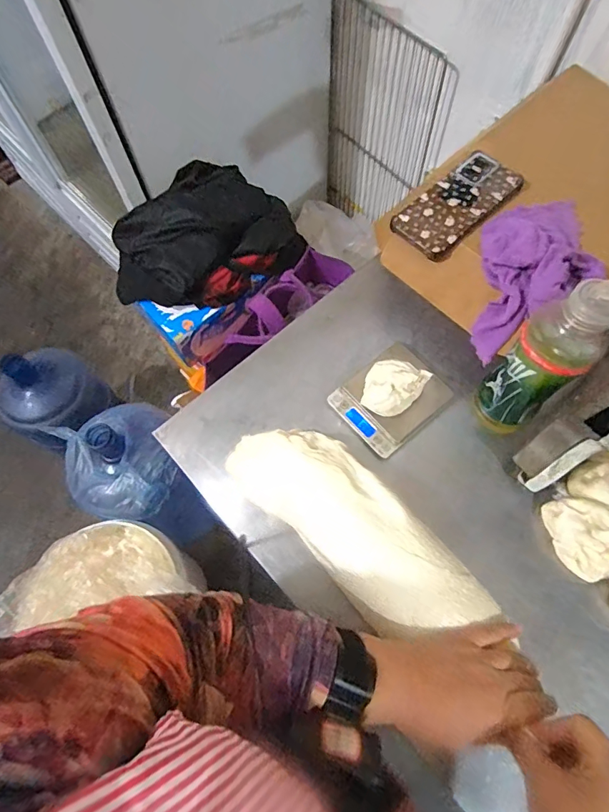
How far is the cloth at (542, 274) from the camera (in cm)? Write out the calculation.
Opposite edges: (477, 356), (603, 263)
True size across the line of sight ≈ 18.3 cm
Size in the image = √((603 − 477)² + (356 − 263)²) = 157 px
Focal length ≈ 450 px
Depth = focal length × true size ÷ size in the image = 450 × 18.3 ÷ 157 = 52.5 cm
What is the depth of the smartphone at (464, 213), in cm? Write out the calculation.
Opposite edges: (410, 245), (500, 163)
True size across the line of sight ≈ 15.2 cm
Size in the image = √((500 − 410)² + (245 − 163)²) = 122 px
Depth = focal length × true size ÷ size in the image = 450 × 15.2 ÷ 122 = 56.1 cm
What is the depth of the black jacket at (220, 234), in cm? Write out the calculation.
Opposite edges: (111, 238), (305, 239)
True size across the line of sight ≈ 38.6 cm
Size in the image = √((305 − 111)² + (239 − 238)²) = 194 px
Depth = focal length × true size ÷ size in the image = 450 × 38.6 ÷ 194 = 89.5 cm
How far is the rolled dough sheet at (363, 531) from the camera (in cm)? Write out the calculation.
Opposite edges: (259, 432), (450, 629)
True size across the line of sight ≈ 28.3 cm
Size in the image = √((450 − 259)² + (629 − 432)²) = 274 px
Depth = focal length × true size ÷ size in the image = 450 × 28.3 ÷ 274 = 46.5 cm
